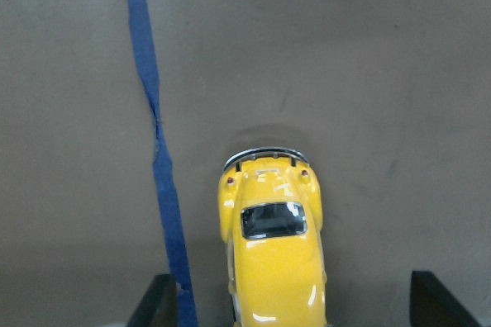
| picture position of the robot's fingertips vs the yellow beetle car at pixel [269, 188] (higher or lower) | lower |
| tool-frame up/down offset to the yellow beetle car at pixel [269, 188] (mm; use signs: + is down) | -38 |
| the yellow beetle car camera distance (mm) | 168 |
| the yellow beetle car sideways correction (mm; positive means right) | -9 |
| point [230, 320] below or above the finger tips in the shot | below |
